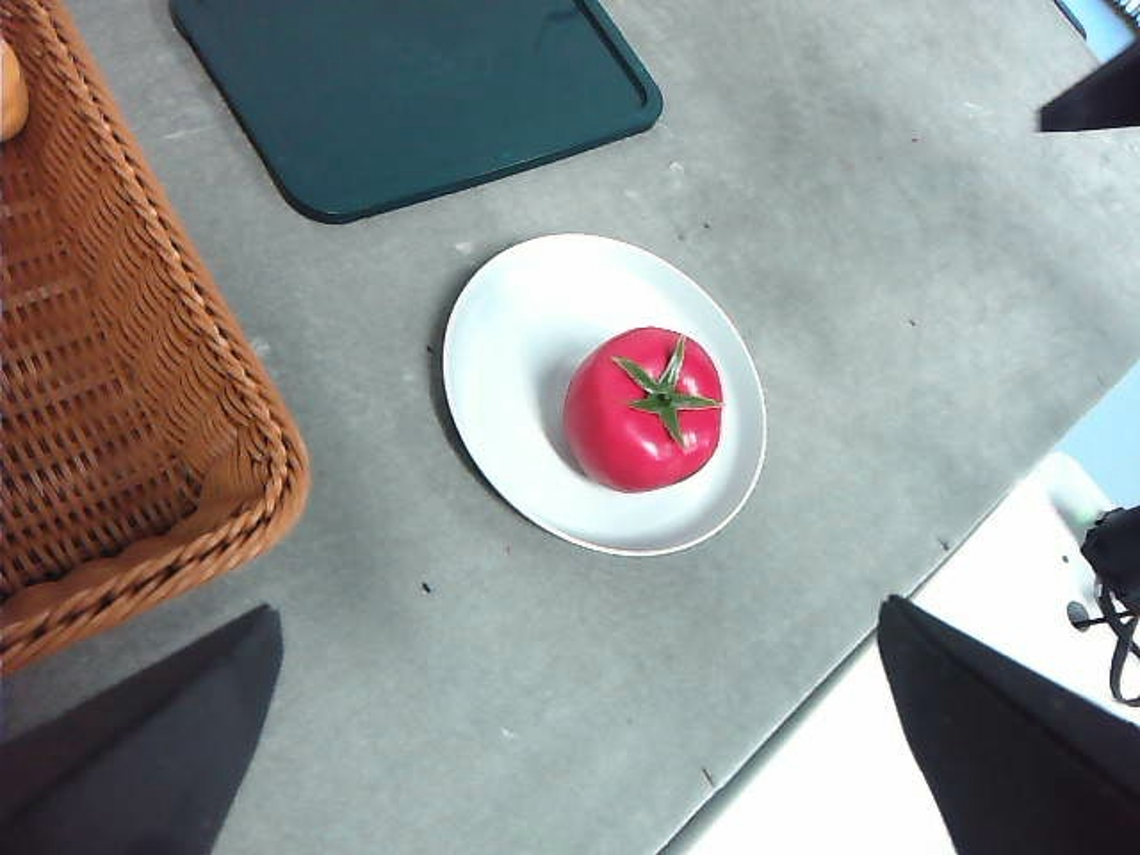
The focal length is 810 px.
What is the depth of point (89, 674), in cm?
30.6
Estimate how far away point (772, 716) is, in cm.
41.0
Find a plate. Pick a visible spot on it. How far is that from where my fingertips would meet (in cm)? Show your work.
Where the fingertips would meet: pixel (589, 622), depth ~ 12.3 cm
Plate: pixel (508, 357), depth ~ 43.0 cm
Ahead = object depth - fingertip depth = 43.0 - 12.3 = 30.7 cm
Right of the fingertips ~ -4.1 cm
Down from the fingertips ~ -6.8 cm
Distance = sqrt(ahead**2 + right**2 + down**2) = sqrt(30.7**2 + (-4.1)**2 + (-6.8)**2) = 31.7 cm
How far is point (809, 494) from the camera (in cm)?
47.7
